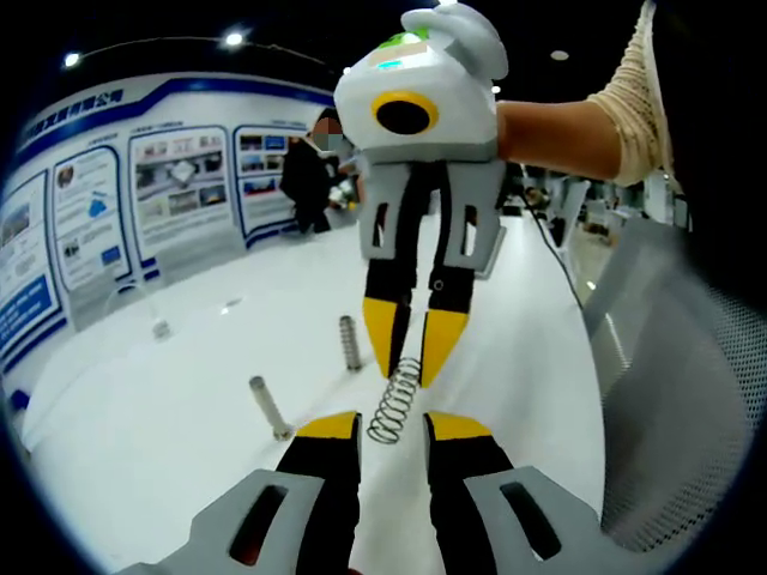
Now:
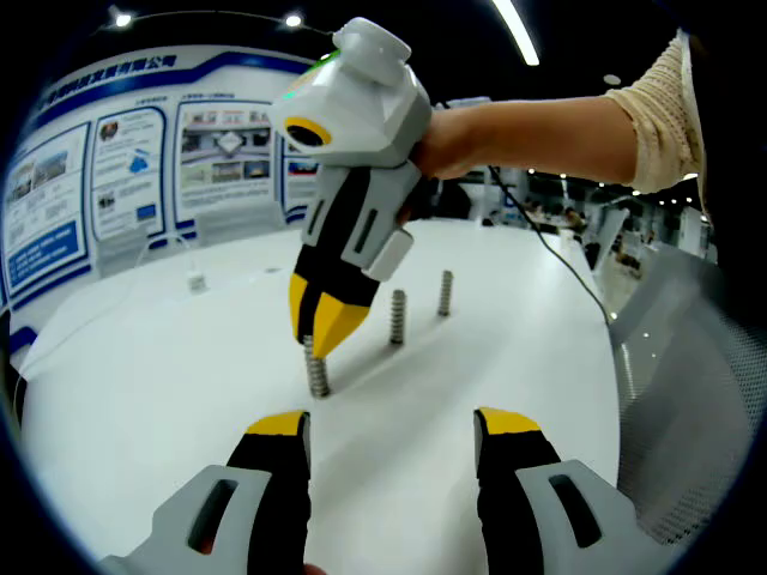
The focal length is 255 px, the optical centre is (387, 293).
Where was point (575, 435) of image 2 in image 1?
[557, 438]
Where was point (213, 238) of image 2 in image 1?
[178, 274]
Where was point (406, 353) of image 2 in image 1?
[369, 376]
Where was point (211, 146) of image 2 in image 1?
[165, 178]
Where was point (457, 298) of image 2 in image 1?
[419, 304]
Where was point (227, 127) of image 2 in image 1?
[178, 156]
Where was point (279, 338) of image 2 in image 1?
[244, 377]
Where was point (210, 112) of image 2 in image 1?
[160, 143]
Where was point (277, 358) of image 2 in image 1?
[243, 400]
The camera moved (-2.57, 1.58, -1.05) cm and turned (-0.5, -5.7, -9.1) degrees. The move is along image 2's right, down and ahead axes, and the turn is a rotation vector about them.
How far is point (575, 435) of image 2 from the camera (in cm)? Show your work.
Match in image 1: (557, 438)
Lens distortion: too large to triangulate
Depth by eye ≈ 13.2 cm
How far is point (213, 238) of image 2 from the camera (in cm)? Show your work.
Match in image 1: (178, 274)
Lens distortion: too large to triangulate
Depth by eye ≈ 85.3 cm
